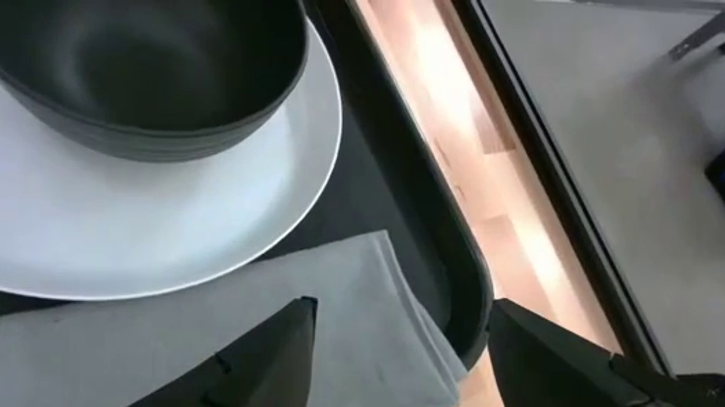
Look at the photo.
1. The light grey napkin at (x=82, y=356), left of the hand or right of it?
left
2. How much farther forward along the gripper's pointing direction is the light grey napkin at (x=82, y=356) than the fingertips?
0.075 m
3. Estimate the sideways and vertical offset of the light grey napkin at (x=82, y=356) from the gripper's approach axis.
left by 0.140 m; down by 0.062 m
